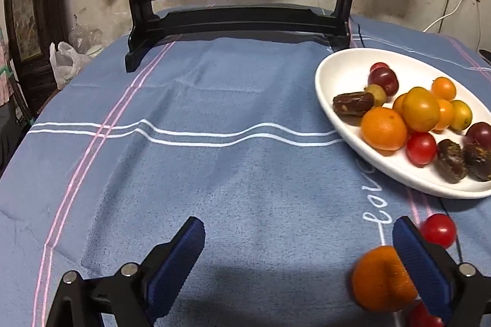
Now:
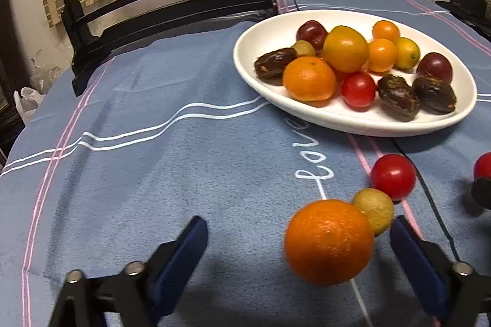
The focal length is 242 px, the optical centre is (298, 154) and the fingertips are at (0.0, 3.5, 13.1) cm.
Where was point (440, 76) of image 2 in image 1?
[485, 146]
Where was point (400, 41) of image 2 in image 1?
[458, 104]
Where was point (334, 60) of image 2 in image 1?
[410, 119]
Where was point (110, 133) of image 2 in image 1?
[170, 127]
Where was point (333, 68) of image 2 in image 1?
[406, 125]
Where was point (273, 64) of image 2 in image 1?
[354, 106]
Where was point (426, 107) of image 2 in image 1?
[471, 173]
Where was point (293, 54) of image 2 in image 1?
[371, 100]
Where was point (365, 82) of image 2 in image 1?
[429, 143]
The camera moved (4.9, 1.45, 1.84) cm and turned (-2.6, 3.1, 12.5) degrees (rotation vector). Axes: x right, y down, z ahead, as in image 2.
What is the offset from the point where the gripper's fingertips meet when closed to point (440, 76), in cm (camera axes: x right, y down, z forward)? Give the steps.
In image 1: (485, 146)
Lens distortion: noticeable, but triangulation still works here
Corrected for the turn = (485, 146) rotated by (2.6, -3.1, -12.5) degrees = (459, 98)
Shift in y = 98 - 76 = 22 px
Pixels from centre = 98 - 154 = -56 px
Depth = (focal length × move down - pixels from centre × move ahead) / shift = (242 × 1.45 - (-56) × 1.84) / 22 = (350.9 - (-103.04)) / 22 = 453.94 / 22 = 20.6 cm
Right of the camera ≈ 14.5 cm
Down from the camera ≈ -7.9 cm
Offset = (right, down, depth) - fingertips = (14.5, -7.9, 20.6) - (0.0, 3.5, 13.1) = (14.5, -11.4, 7.5) cm
Between the fingers? no
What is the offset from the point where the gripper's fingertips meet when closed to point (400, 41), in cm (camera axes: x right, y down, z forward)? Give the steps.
In image 1: (458, 104)
Lens distortion: too large to triangulate
Depth by eye ≈ 22.9 cm
Right of the camera ≈ 11.4 cm
Down from the camera ≈ -12.5 cm
Offset = (right, down, depth) - fingertips = (11.4, -12.5, 22.9) - (0.0, 3.5, 13.1) = (11.4, -16.0, 9.8) cm
Between the fingers? no
